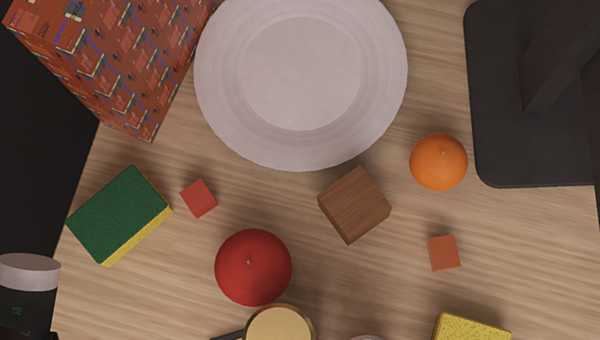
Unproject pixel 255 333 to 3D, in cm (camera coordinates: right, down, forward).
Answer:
(-3.9, 14.6, 68.1)

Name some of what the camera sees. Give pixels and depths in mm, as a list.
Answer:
- sponge [119,217]: 798 mm
- plate [300,78]: 861 mm

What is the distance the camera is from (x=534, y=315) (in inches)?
31.15

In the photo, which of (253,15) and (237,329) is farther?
(253,15)

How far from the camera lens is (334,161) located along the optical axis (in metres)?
0.820

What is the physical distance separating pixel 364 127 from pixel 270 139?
4.06 inches

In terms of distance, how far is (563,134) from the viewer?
825mm

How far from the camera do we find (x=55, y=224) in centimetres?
150.0

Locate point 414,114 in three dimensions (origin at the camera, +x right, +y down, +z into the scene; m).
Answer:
(0.127, -0.062, 0.849)

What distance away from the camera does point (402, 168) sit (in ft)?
2.740

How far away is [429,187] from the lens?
795 millimetres

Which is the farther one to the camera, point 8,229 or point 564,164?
point 8,229

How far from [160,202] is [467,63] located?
0.370 m

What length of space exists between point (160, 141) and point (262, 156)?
120mm

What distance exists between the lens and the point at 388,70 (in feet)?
2.780

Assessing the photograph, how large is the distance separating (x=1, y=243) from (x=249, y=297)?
0.715 meters

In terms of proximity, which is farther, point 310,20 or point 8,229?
point 8,229

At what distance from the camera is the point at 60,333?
2.658 ft
